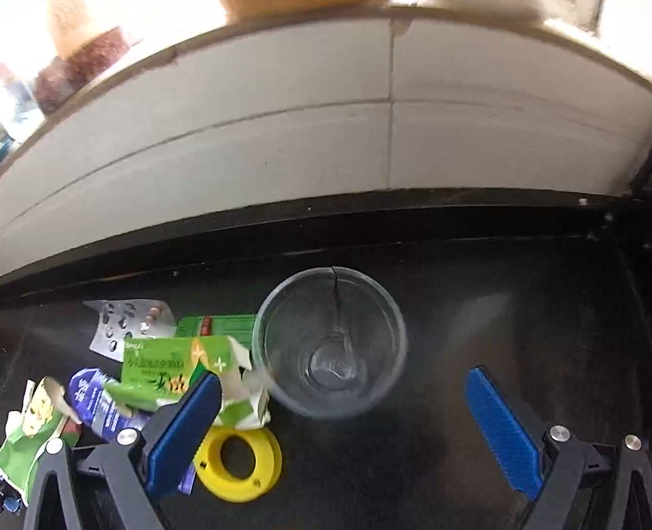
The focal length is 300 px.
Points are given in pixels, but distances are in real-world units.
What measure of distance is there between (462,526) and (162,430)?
18.9cm

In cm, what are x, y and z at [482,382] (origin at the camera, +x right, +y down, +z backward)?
(5.6, 4.1, -9.1)

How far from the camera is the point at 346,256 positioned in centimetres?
23.9

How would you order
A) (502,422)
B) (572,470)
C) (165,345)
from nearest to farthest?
(572,470) → (502,422) → (165,345)

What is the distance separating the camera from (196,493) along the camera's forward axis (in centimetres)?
16.2

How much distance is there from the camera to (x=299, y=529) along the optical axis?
0.463 ft

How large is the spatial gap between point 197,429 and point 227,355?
0.09 m

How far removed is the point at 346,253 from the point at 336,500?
0.602 ft

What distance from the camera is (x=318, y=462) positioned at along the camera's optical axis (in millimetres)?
165

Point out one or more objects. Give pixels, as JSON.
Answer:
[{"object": "upright plastic cup", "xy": [330, 342]}]

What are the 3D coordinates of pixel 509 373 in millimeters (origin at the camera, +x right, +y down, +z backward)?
(127, 74, -171)

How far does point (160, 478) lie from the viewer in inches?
2.25

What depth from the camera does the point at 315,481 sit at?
0.521 ft

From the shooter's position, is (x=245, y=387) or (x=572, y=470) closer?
(x=572, y=470)

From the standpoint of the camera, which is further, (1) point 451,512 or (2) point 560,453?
(1) point 451,512

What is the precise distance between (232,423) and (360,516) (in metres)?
0.10

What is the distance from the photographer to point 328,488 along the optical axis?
0.509 feet

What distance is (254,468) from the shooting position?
6.61 inches
